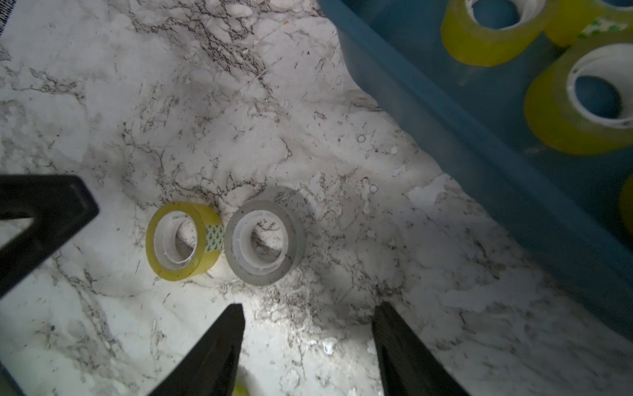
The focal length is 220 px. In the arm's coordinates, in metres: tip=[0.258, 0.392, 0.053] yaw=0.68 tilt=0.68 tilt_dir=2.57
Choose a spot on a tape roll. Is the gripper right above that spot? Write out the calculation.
Tape roll: pixel (174, 266)
Going straight down, the gripper lands at: (327, 295)
Error right in the picture ≈ -0.100 m
Error up in the picture ≈ 0.014 m
Picture right, in the arm's axes = (cos(yaw), sin(yaw)) = (cos(0.68), sin(0.68)) = (0.778, 0.629)
Picture up, in the arm's axes = (-sin(yaw), cos(yaw)) = (-0.629, 0.778)
Move = error right × picture right + error up × picture up = -0.100 × (0.778, 0.629) + 0.014 × (-0.629, 0.778) = (-0.087, -0.052) m
New position = tip + move = (0.258, 0.392) + (-0.087, -0.052) = (0.171, 0.340) m
Distance to move = √((-0.087)² + (-0.052)²) = 0.101 m
Lined up (within 0.02 m)? 0.101 ≥ 0.02, so no
